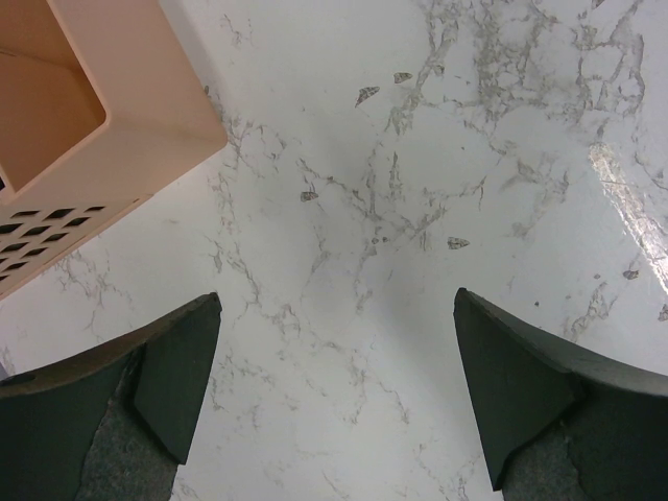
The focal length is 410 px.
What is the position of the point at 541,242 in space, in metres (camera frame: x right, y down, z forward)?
(0.101, -0.005, 0.205)

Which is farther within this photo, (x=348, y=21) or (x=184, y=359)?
(x=348, y=21)

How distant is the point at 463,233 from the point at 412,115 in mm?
67

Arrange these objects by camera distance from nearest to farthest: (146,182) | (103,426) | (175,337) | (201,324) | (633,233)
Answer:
(103,426)
(175,337)
(201,324)
(633,233)
(146,182)

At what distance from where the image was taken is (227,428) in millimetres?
273

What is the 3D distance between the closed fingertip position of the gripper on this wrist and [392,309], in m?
0.088

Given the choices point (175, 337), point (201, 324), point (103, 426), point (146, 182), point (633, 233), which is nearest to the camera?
point (103, 426)

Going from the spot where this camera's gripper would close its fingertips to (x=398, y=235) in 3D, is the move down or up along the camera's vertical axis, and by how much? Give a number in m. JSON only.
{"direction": "up", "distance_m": 0.028}

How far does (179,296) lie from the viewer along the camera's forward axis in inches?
10.48

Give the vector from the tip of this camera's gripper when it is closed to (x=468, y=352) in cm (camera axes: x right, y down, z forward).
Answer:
(4.4, 1.4, -1.5)

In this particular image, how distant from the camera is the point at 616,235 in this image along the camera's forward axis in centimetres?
19.5

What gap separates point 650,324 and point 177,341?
21.5 centimetres

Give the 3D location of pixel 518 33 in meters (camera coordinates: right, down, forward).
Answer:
(0.085, -0.104, 0.193)

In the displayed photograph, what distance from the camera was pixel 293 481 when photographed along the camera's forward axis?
0.266 metres

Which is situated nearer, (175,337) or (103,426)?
(103,426)

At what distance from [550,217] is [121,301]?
271 millimetres

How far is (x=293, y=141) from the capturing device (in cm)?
22.9

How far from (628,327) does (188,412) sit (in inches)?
8.05

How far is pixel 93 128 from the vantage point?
23.5 centimetres

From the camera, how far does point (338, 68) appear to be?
0.712 feet

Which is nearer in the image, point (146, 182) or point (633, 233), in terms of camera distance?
point (633, 233)

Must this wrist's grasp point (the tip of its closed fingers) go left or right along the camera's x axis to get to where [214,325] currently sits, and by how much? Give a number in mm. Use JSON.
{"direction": "left", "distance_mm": 42}

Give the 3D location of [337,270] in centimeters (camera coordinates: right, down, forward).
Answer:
(-0.1, 1.1, 23.5)

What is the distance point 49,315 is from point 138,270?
9.1 centimetres

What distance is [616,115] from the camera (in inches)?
7.38

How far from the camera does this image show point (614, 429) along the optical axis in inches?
2.46

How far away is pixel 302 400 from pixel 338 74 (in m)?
0.192
